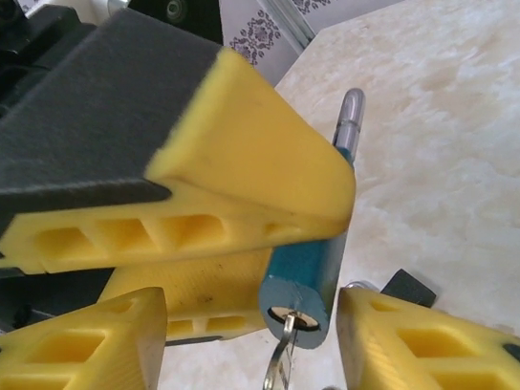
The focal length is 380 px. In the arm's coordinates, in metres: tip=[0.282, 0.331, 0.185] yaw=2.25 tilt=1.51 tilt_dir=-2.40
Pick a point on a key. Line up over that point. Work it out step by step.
Key: at (280, 361)
Where the gripper would land: (252, 306)
Offset right in the image ≈ 0.008 m
Offset up in the image ≈ -0.018 m
Image right, in the arm's axes = (cos(yaw), sin(yaw)) = (cos(2.25), sin(2.25)) = (-0.628, 0.778)
Image up, in the arm's axes = (-sin(yaw), cos(yaw)) = (-0.778, -0.628)
Move = offset right * image right + offset up * image up = 0.008 * (-0.628, 0.778) + (-0.018) * (-0.778, -0.628) = (0.009, 0.018) m
Goal = tip + move = (0.282, 0.331) + (0.009, 0.018) = (0.291, 0.349) m
Distance to move = sqrt(0.009^2 + 0.018^2) = 0.02012 m
Lined up already (within 0.02 m)? 0.02012 >= 0.02, so no
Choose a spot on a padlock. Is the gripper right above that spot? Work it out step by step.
Padlock: at (302, 275)
Where the gripper would land: (252, 306)
Offset right in the image ≈ 0.024 m
Offset up in the image ≈ -0.014 m (measured parallel to the ground, though from here the point appears above the landing spot)
Image right, in the arm's axes = (cos(yaw), sin(yaw)) = (cos(2.25), sin(2.25)) = (-0.628, 0.778)
Image up, in the arm's axes = (-sin(yaw), cos(yaw)) = (-0.778, -0.628)
Move = offset right * image right + offset up * image up = 0.024 * (-0.628, 0.778) + (-0.014) * (-0.778, -0.628) = (-0.004, 0.027) m
Goal = tip + move = (0.282, 0.331) + (-0.004, 0.027) = (0.278, 0.358) m
Distance to move = sqrt((-0.004)^2 + 0.027^2) = 0.027 m
Lined up (within 0.02 m)? 0.027 >= 0.02, so no
